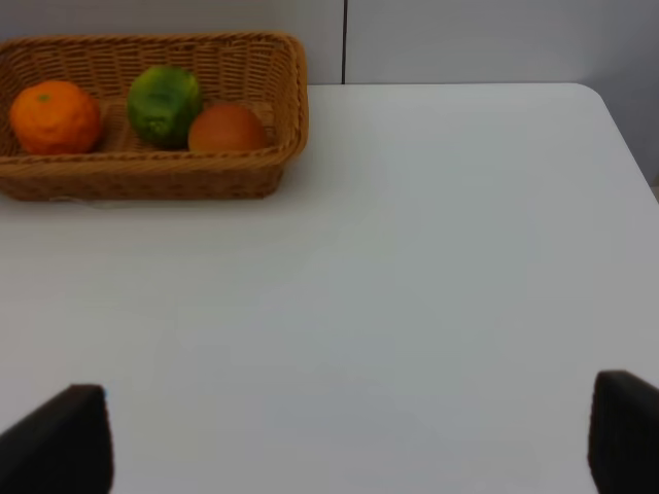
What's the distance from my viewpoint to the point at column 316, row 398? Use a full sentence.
The point at column 316, row 398 has a depth from the camera of 41.9 cm.
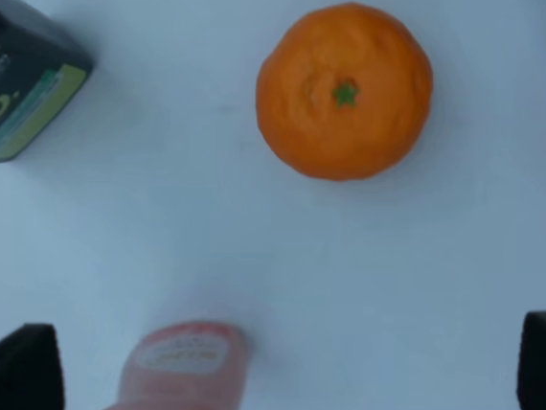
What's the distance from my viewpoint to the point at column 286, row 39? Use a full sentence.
The point at column 286, row 39 has a depth from the camera of 22.6 cm.
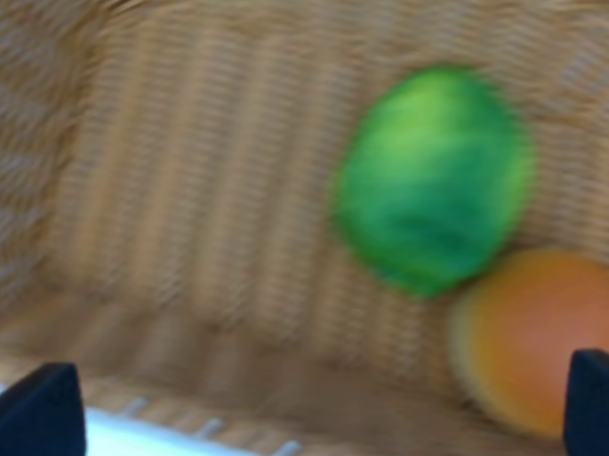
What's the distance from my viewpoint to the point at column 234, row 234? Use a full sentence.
The point at column 234, row 234 has a depth from the camera of 25.0 cm.
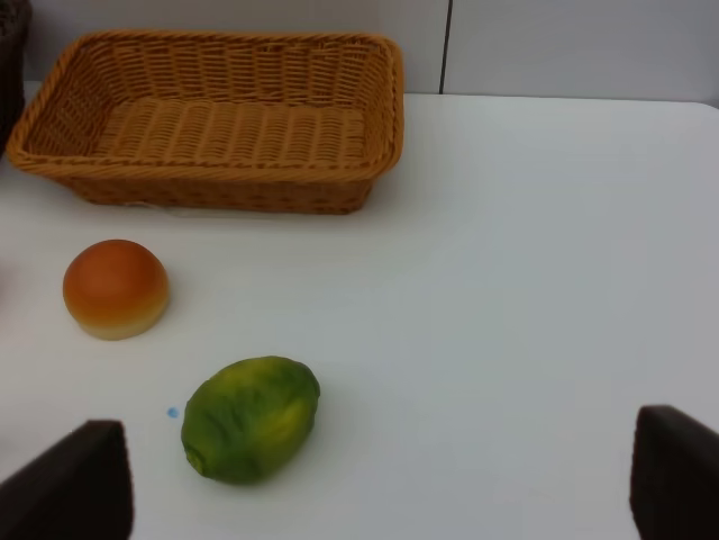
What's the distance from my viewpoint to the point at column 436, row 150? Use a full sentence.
The point at column 436, row 150 has a depth from the camera of 62.5 cm.
